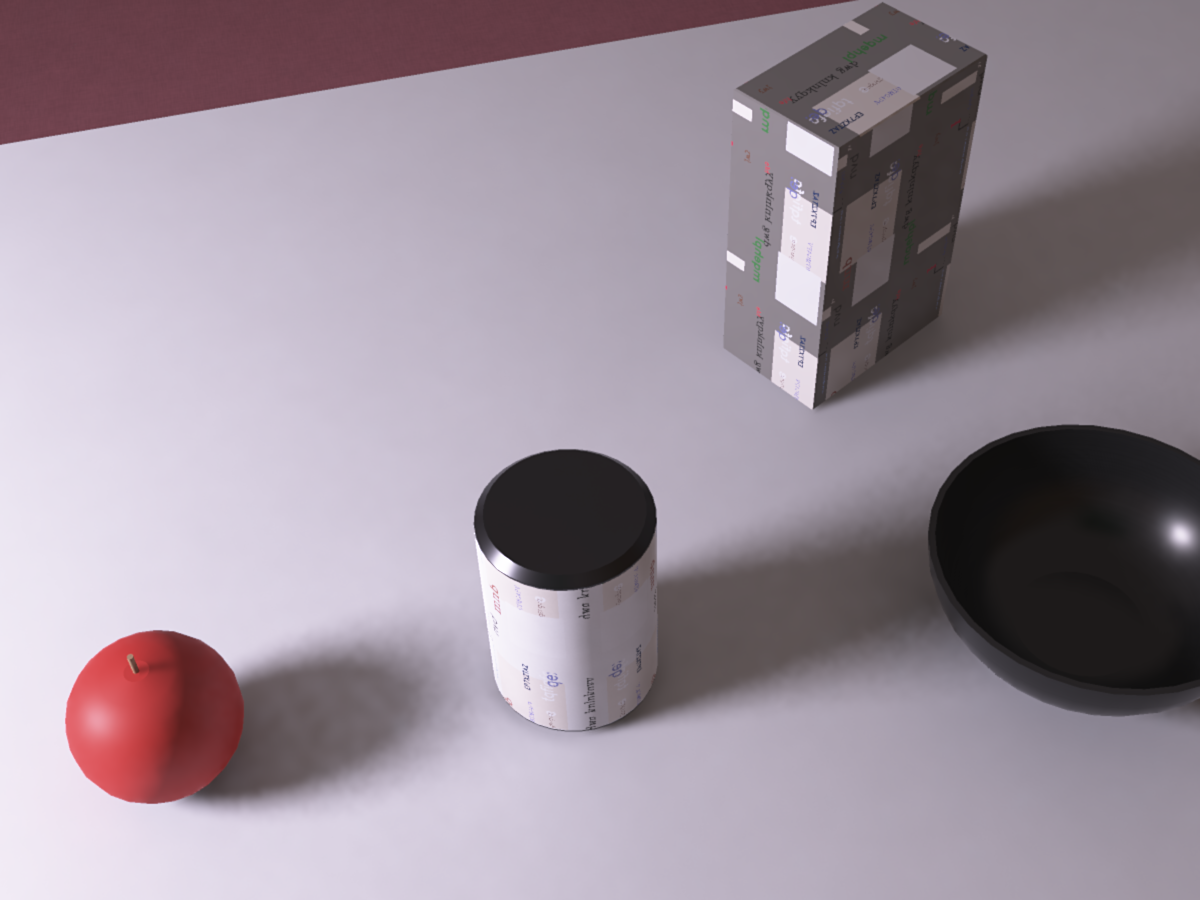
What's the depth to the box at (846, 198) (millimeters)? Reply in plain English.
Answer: The camera is separated from the box at (846, 198) by 719 mm.
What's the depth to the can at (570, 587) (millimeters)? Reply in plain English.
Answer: The camera is separated from the can at (570, 587) by 608 mm.
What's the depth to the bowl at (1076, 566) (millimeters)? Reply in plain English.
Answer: The camera is separated from the bowl at (1076, 566) by 735 mm.
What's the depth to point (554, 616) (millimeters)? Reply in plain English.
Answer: The camera is separated from point (554, 616) by 621 mm.
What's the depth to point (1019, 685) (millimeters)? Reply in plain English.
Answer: The camera is separated from point (1019, 685) by 653 mm.
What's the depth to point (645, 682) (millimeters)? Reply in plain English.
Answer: The camera is separated from point (645, 682) by 686 mm.
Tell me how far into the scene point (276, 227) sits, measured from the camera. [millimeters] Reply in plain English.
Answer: The z-distance from the camera to point (276, 227) is 928 mm.
